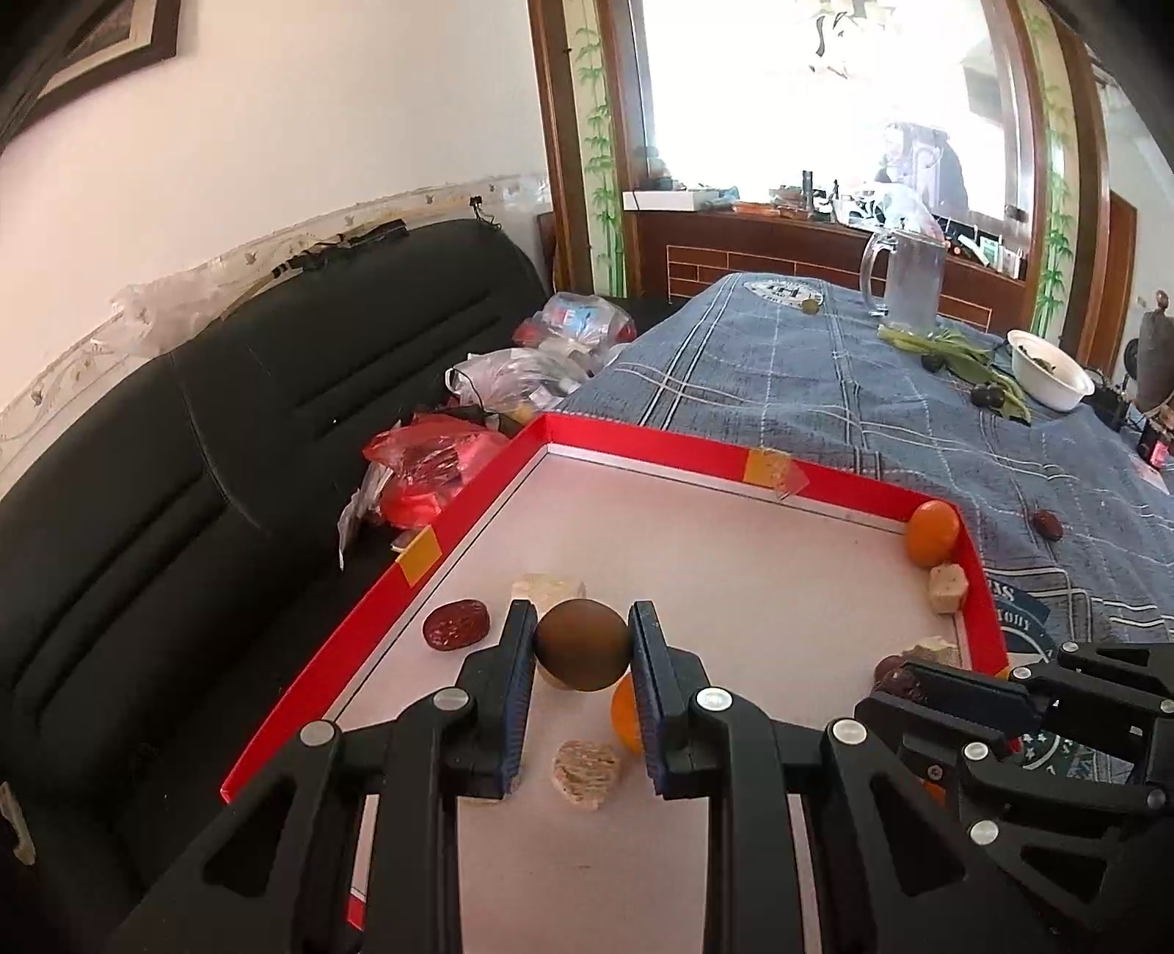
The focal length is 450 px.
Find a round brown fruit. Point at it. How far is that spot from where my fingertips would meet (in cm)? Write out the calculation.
Where the fingertips would meet: pixel (581, 615), depth ≈ 13.1 cm
Round brown fruit: pixel (585, 641), depth ≈ 10.4 cm
Ahead = object depth - fingertip depth = 10.4 - 13.1 = -2.7 cm
Right of the fingertips ≈ 0.1 cm
Down from the fingertips ≈ -0.1 cm
Straight-line distance = sqrt(ahead^2 + right^2 + down^2) = sqrt((-2.7)^2 + 0.1^2 + (-0.1)^2) = 2.7 cm
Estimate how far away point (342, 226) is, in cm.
87.6
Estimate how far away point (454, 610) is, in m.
0.17
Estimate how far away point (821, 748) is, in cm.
6.5
